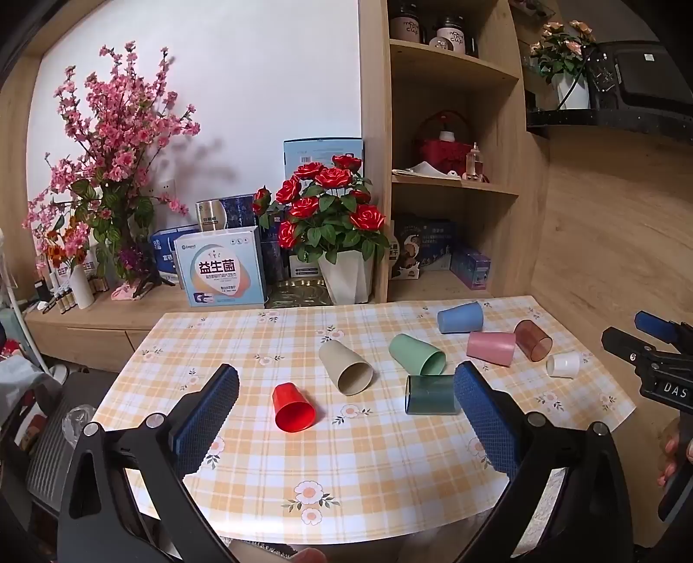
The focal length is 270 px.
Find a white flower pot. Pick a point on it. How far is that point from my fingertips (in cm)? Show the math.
Where the fingertips would meet: pixel (344, 357), depth ≈ 13.1 cm
White flower pot: pixel (347, 278), depth ≈ 73.2 cm
Forward = object depth - fingertip depth = 73.2 - 13.1 = 60.1 cm
Right of the fingertips ≈ 0.7 cm
Down from the fingertips ≈ -6.0 cm
Straight-line distance = √(forward² + right² + down²) = √(60.1² + 0.7² + (-6.0)²) = 60.4 cm
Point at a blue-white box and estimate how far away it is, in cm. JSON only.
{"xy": [220, 264], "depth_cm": 75.1}
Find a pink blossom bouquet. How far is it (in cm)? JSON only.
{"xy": [121, 210], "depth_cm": 75.0}
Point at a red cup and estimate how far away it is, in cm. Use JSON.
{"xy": [294, 415], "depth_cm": 40.0}
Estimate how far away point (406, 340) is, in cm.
51.4
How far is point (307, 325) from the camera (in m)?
0.667
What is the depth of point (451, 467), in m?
0.308
